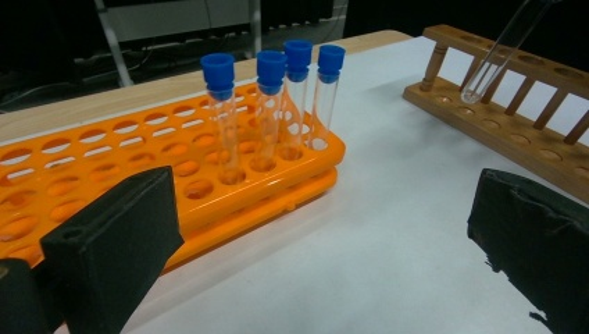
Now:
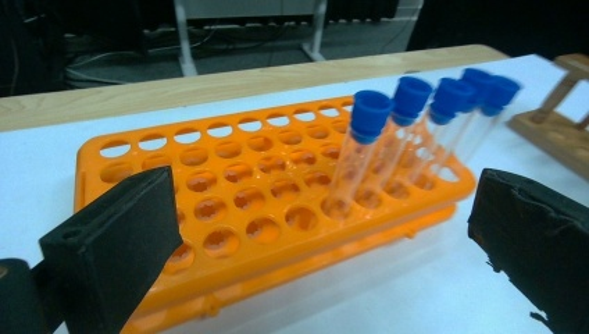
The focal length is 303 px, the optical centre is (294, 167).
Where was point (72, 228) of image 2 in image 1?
on the gripper
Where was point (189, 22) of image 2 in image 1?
[123, 45]
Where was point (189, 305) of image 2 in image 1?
hidden
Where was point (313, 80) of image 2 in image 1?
hidden
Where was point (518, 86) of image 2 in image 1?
[342, 52]
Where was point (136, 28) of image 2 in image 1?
[67, 58]
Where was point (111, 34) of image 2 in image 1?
[39, 66]
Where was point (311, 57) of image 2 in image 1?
hidden
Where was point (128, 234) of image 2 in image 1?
on the gripper
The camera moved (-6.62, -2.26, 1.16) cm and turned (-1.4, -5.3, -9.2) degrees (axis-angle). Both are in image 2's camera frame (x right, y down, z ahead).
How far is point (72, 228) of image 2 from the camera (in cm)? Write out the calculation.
Match in image 1: it moves with the camera, so can't triangulate
Depth ≈ 5.8 cm
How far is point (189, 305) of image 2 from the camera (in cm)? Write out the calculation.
Match in image 1: hidden, so can't triangulate
Depth ≈ 15.4 cm
